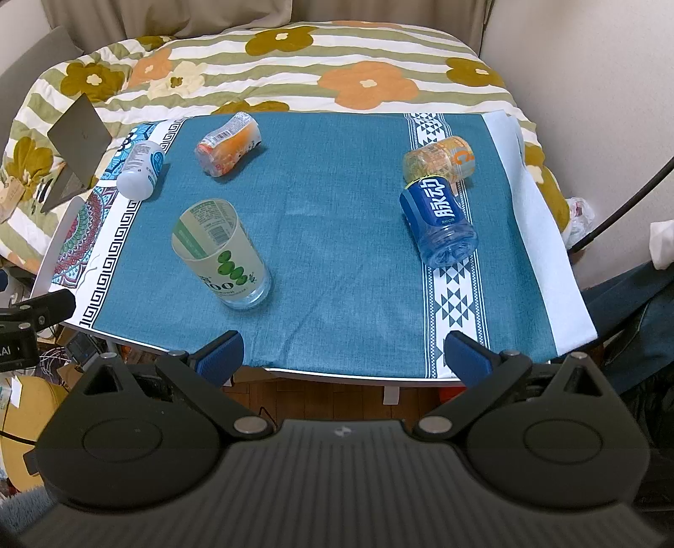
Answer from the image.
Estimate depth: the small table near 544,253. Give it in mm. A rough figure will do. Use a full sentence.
From the viewpoint of this photo, the small table near 544,253 is 295 mm away.
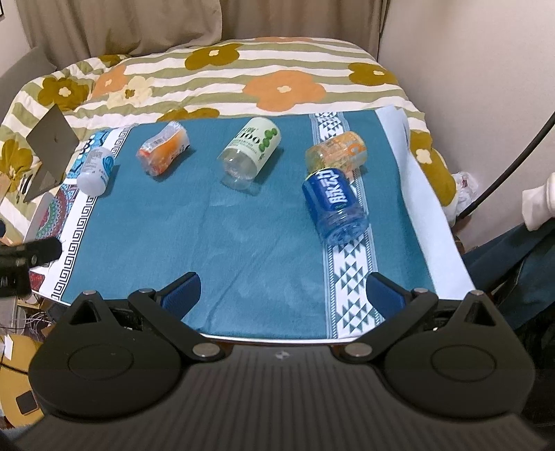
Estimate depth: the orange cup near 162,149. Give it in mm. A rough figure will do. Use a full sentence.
From the viewpoint of this photo, the orange cup near 162,149 is 368 mm away.
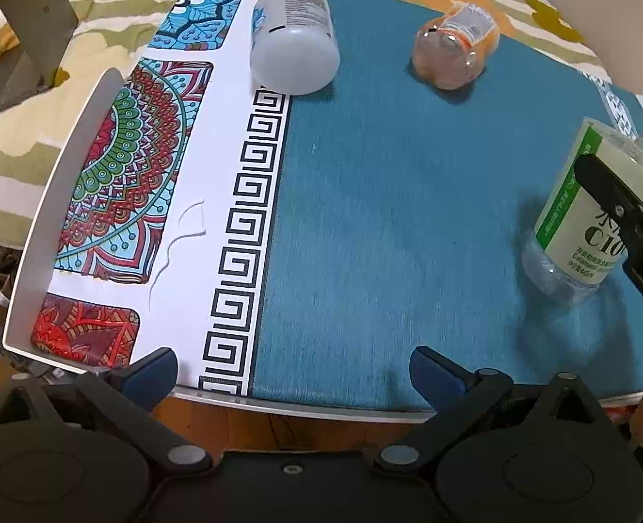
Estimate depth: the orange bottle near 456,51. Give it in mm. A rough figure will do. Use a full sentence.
From the viewpoint of this photo, the orange bottle near 456,51 is 228 mm away.
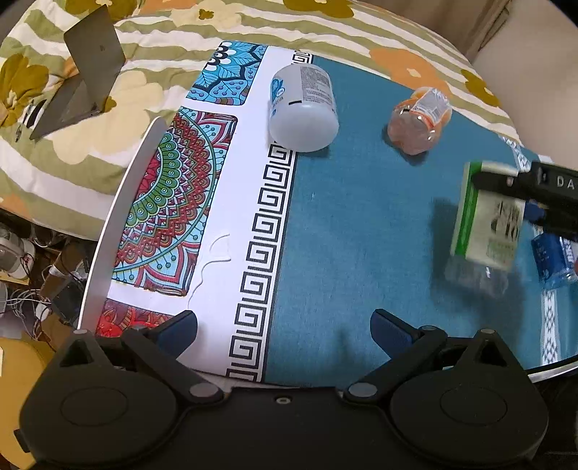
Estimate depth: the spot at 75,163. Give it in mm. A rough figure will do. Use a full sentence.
From the viewpoint of this photo, the spot at 75,163 is 416 mm away.
